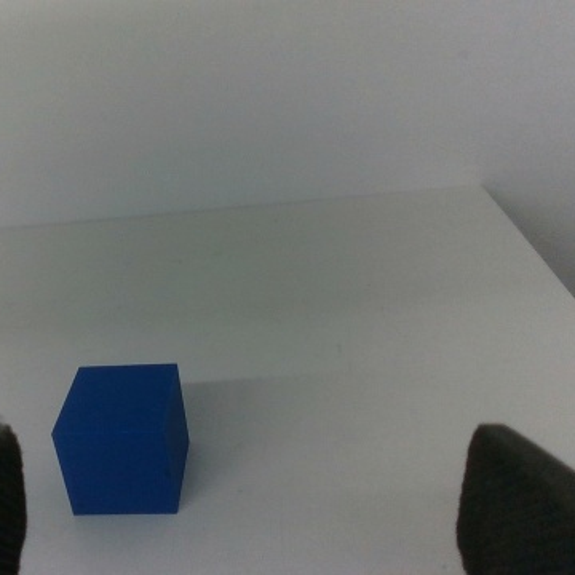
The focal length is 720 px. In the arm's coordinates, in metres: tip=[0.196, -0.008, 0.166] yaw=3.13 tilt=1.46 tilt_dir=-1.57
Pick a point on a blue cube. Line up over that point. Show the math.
Blue cube: at (120, 438)
Going straight down, the gripper lands: below the image
Gap right in the image ≈ -0.054 m
Gap up in the image ≈ 0.154 m
Image right, in the arm's axes = (cos(yaw), sin(yaw)) = (cos(3.13), sin(3.13)) = (-1.000, 0.012)
Image up, in the arm's axes = (-sin(yaw), cos(yaw)) = (-0.012, -1.000)
Move = gap right × image right + gap up × image up = -0.054 × (-1.000, 0.012) + 0.154 × (-0.012, -1.000) = (0.052, -0.155) m
New position = tip + move = (0.196, -0.008) + (0.052, -0.155) = (0.248, -0.163) m
Distance to move = √(0.052² + (-0.155)²) = 0.163 m
Lined up before moving (within 0.02 m)? 0.163 ≥ 0.02, so no
